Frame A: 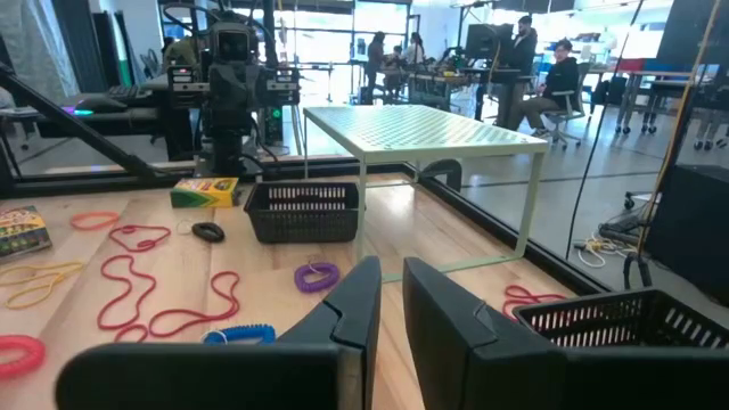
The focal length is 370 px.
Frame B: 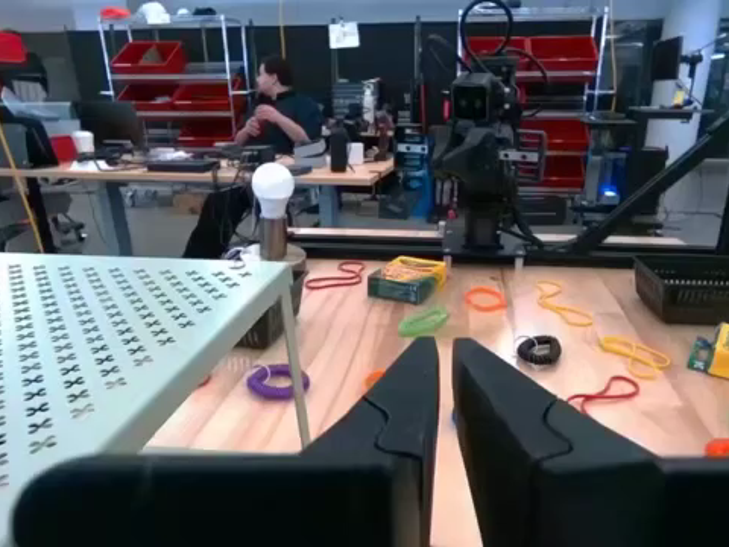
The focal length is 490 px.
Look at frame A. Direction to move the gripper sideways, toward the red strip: left.
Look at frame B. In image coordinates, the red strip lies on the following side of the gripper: right.
